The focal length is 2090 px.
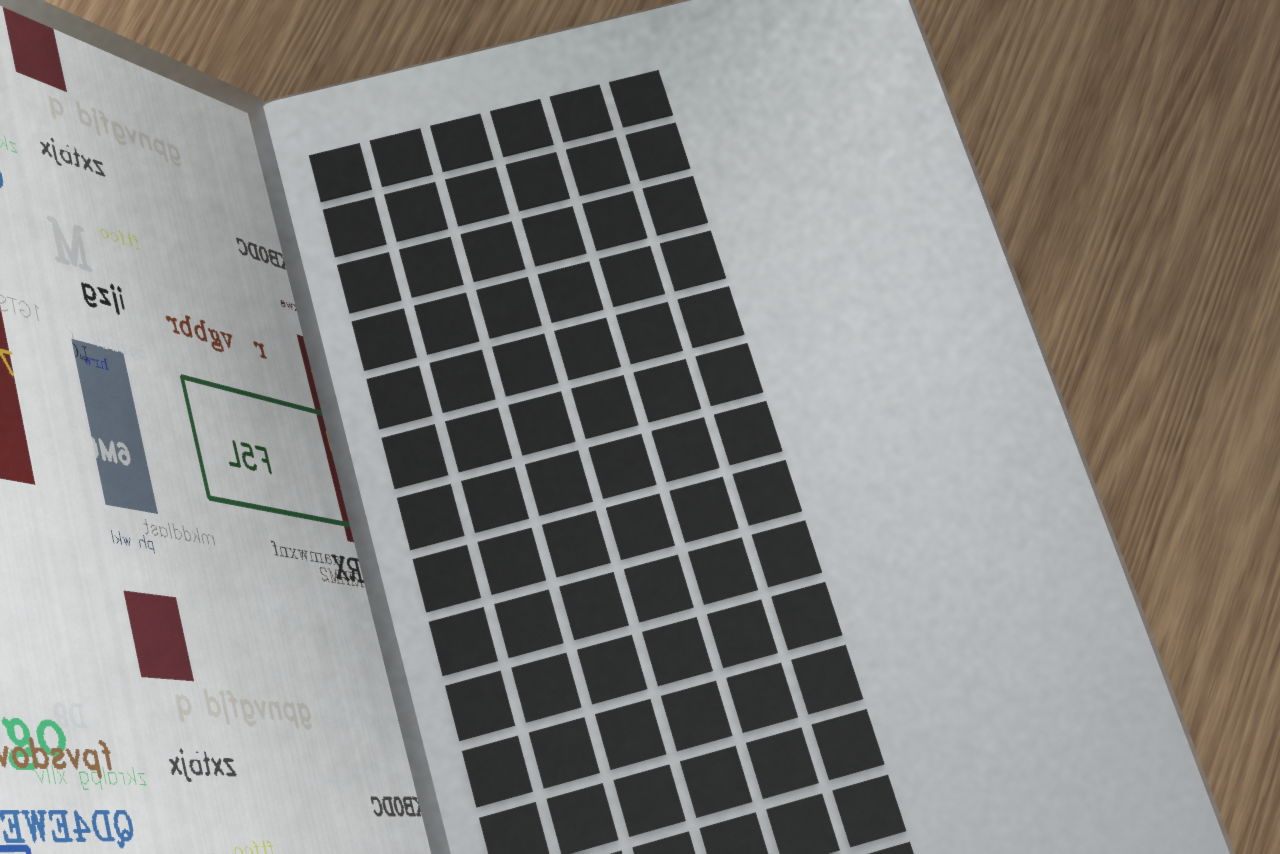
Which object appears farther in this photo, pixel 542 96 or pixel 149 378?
pixel 542 96

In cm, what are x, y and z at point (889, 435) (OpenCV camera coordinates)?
(7.3, 0.2, 60.9)

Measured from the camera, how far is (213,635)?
517 millimetres

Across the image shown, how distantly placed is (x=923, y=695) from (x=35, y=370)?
254mm

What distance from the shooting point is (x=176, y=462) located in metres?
0.53

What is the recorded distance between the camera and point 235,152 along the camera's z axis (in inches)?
24.32

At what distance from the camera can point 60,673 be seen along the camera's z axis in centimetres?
46.6

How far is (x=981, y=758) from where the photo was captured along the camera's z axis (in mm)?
577

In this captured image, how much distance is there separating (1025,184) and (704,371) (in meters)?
0.12

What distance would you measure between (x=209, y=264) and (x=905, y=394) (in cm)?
20.3

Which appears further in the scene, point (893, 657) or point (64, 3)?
point (64, 3)

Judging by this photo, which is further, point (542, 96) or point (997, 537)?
point (542, 96)

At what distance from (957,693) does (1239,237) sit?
6.92 inches

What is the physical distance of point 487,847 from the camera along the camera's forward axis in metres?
0.56

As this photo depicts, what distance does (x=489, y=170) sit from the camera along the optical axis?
2.085 ft

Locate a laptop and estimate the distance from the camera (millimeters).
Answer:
(548, 463), 603 millimeters

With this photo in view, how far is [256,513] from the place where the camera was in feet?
1.81

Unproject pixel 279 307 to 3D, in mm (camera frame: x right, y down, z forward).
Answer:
(-104, -35, 604)
